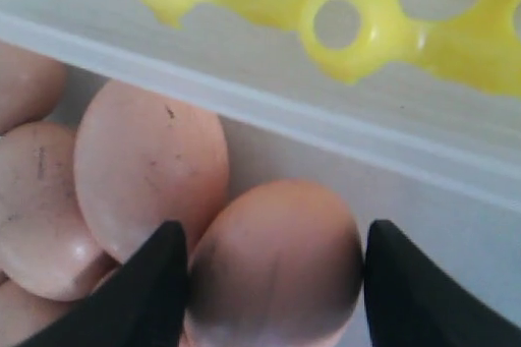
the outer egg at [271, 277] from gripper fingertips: 12 mm
